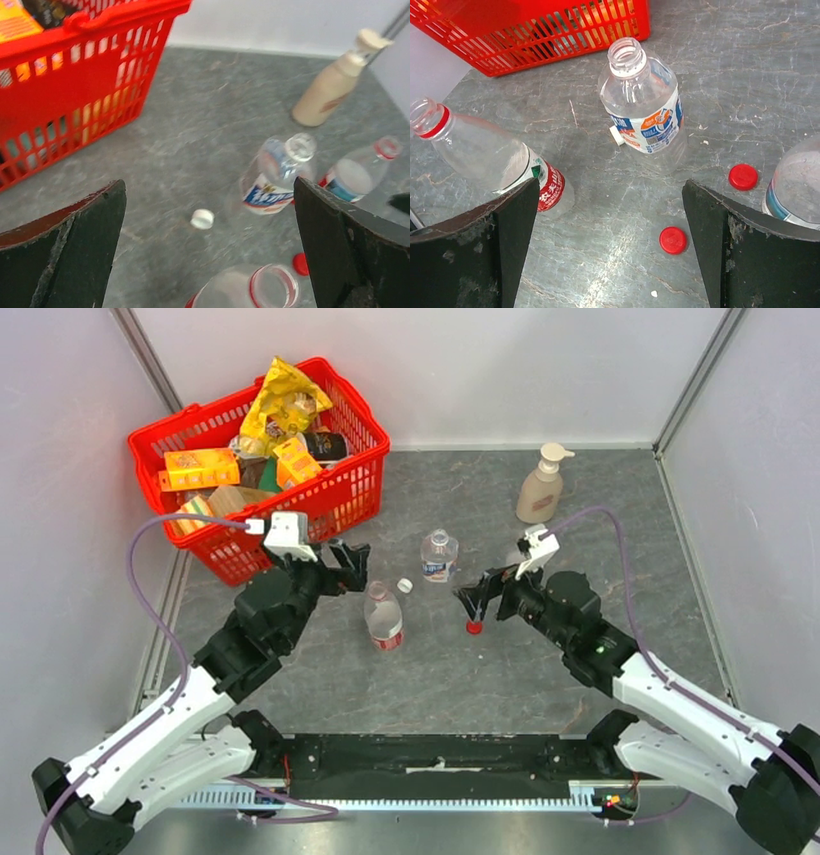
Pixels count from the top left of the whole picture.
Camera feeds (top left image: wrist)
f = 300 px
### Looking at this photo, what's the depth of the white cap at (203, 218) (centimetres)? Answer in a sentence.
I'd estimate 41.7 cm.

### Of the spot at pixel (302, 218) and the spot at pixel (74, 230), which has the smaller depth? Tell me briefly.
The spot at pixel (74, 230), I think.

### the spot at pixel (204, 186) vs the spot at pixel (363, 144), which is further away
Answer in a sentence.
I'd go with the spot at pixel (363, 144).

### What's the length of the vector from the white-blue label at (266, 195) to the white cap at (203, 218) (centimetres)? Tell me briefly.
Roughly 11.3 cm in a straight line.

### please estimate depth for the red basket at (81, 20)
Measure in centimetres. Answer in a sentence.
The red basket at (81, 20) sits about 24.4 cm away.

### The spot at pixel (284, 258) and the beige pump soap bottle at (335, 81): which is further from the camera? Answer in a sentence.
The beige pump soap bottle at (335, 81) is more distant.

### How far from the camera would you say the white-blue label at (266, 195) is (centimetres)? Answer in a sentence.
It's roughly 34.3 cm from the lens.

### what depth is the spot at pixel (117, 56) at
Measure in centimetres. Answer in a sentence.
That's 32.9 cm.

